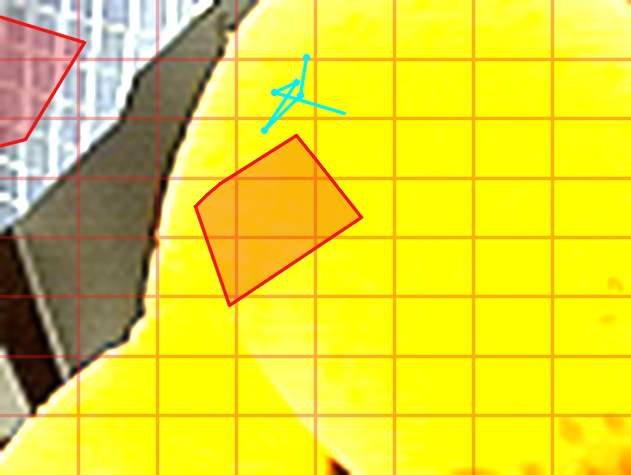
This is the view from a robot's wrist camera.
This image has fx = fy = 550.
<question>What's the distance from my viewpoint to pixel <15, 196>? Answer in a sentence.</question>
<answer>It's 74.3 centimeters away.</answer>
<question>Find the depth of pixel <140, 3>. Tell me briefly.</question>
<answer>58.7 centimeters from the camera.</answer>
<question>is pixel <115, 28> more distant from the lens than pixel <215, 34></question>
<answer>Yes</answer>
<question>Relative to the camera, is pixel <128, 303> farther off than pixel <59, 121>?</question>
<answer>No</answer>
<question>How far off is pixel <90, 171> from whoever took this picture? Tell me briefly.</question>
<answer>About 38.4 centimeters from the camera.</answer>
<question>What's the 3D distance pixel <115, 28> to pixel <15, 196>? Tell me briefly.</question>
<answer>About 29.6 centimeters apart.</answer>
